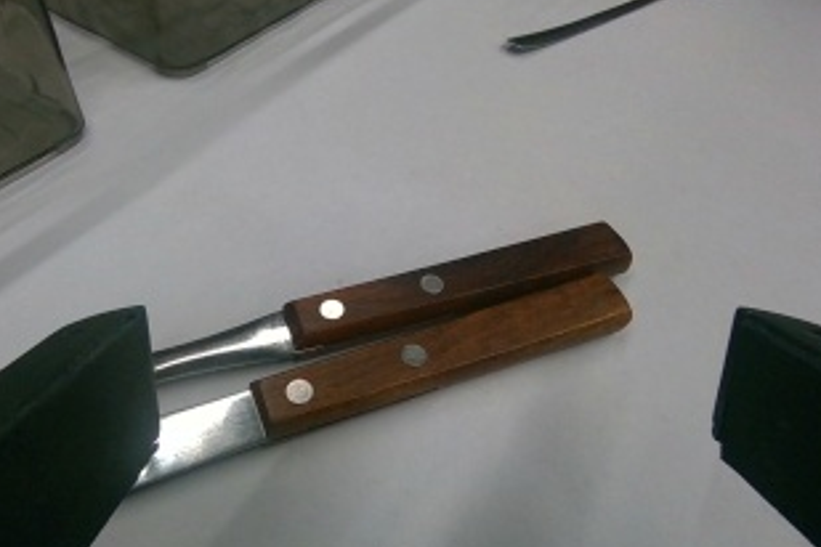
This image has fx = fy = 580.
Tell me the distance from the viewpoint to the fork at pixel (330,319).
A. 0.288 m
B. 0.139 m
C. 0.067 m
B
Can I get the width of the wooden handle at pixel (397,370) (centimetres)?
1.3 cm
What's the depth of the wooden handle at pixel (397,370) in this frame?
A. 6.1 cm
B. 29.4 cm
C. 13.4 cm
C
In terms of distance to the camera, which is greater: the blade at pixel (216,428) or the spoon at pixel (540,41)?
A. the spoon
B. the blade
A
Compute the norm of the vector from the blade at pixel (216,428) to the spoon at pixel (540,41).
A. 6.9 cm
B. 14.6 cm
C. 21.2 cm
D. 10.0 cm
C
